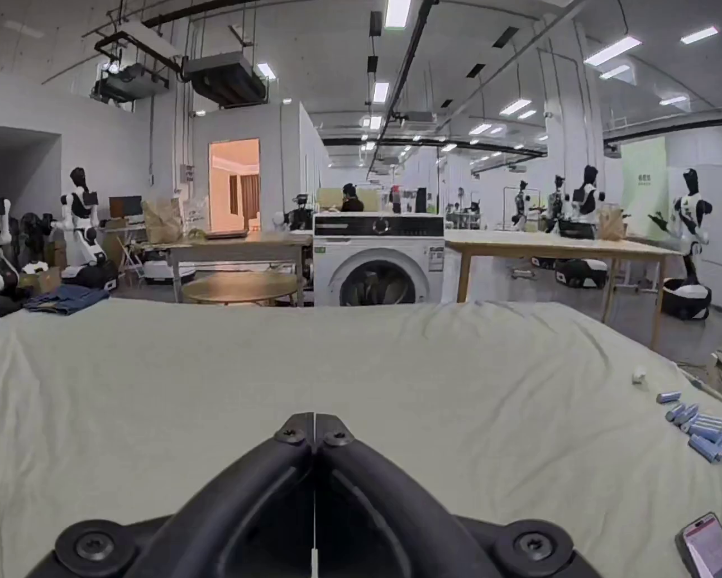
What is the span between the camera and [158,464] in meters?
0.299

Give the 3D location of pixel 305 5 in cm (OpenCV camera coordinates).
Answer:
(-87.8, -566.1, 460.8)

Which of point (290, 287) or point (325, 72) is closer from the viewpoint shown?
point (290, 287)

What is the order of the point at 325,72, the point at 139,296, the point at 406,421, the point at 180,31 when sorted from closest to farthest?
the point at 406,421 → the point at 139,296 → the point at 180,31 → the point at 325,72

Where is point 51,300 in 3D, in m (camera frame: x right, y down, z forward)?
(-1.068, 0.052, 0.744)

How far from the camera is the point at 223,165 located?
21.272ft

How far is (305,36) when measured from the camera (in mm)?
5805

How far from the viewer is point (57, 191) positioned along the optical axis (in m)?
3.096

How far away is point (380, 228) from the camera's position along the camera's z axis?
4.429ft

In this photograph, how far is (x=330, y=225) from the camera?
1.349m

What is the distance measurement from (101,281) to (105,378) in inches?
135.04

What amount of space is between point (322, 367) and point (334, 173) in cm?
831.0

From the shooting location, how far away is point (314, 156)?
24.083 feet

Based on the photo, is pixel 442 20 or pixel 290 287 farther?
pixel 442 20

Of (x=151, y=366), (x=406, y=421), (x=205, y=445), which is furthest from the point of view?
(x=151, y=366)

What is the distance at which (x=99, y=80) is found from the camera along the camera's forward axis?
11.309 ft

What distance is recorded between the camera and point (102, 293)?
93.9 centimetres

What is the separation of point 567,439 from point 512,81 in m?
9.058

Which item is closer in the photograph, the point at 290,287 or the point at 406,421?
the point at 406,421

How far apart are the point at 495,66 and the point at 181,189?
8840 millimetres

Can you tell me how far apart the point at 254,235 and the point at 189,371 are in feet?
4.147

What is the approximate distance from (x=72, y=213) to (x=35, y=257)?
1.229 metres

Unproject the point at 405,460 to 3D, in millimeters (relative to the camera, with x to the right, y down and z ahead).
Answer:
(60, 213, 361)
